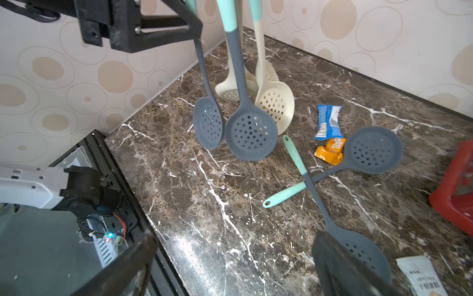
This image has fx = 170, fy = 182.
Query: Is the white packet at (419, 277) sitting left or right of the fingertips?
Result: Right.
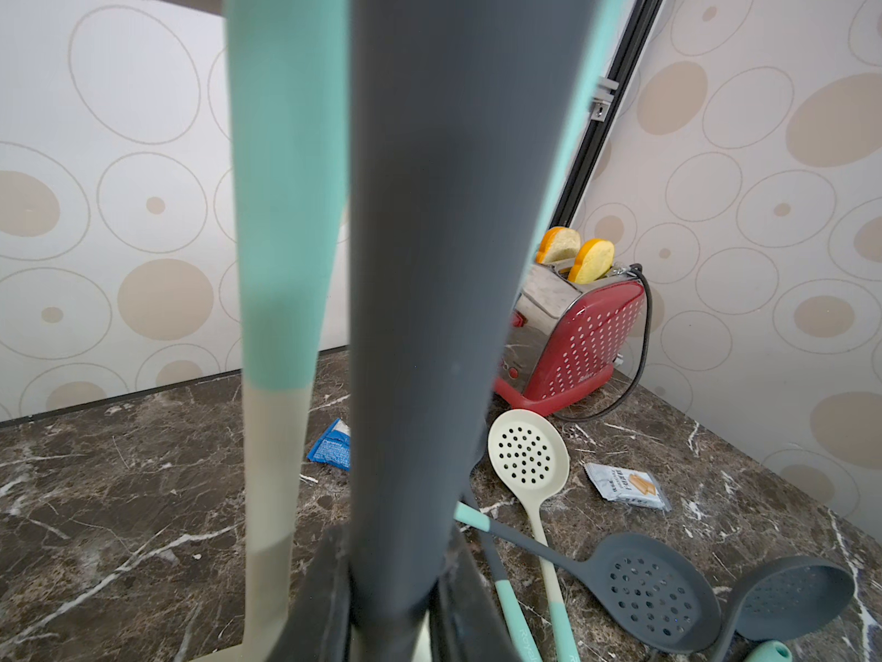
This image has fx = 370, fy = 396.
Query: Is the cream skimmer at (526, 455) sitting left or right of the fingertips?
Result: Right.
